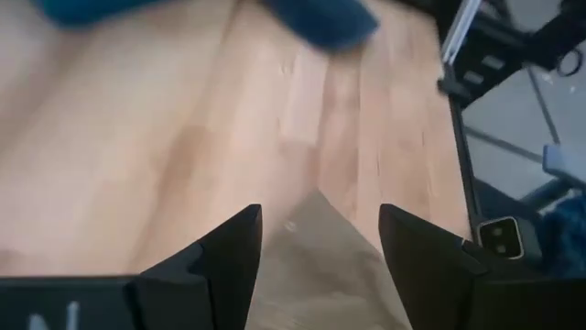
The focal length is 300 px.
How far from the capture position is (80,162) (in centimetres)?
24.3

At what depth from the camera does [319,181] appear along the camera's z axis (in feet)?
1.032

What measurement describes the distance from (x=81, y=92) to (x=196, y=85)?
104 millimetres

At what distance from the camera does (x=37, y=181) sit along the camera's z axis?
0.227 m

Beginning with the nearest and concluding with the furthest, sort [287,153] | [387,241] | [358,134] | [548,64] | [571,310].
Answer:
[571,310] < [387,241] < [287,153] < [358,134] < [548,64]

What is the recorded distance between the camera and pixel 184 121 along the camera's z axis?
29.3cm

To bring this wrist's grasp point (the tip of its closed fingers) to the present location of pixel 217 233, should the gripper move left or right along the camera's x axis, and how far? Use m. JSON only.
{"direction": "left", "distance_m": 0.031}

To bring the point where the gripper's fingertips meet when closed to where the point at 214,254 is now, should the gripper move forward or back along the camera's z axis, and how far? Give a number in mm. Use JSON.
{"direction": "back", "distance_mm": 42}

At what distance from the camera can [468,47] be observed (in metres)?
0.593

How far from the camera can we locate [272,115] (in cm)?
33.3

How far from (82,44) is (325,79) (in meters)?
0.271

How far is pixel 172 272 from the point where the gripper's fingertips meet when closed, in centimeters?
6.1

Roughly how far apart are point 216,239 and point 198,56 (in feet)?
1.024

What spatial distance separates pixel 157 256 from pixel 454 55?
21.59 inches

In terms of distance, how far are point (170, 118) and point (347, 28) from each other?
284mm

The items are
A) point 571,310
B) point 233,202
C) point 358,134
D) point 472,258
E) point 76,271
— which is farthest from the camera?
point 358,134

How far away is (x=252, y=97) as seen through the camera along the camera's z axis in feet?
1.099

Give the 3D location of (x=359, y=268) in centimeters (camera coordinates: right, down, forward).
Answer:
(6.1, 9.6, 28.3)

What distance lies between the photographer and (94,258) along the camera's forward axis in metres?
0.218

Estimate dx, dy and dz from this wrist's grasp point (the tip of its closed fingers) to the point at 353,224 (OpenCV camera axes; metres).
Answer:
(0.050, 0.039, 0.196)

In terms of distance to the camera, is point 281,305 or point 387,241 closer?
point 387,241

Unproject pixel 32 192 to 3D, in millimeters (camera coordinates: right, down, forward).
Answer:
(-200, 19, 223)

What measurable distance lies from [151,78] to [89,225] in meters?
0.157

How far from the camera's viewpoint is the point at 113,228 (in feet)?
0.757

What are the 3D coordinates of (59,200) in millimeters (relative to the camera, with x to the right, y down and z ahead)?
(-182, 25, 227)

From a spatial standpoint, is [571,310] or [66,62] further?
[66,62]
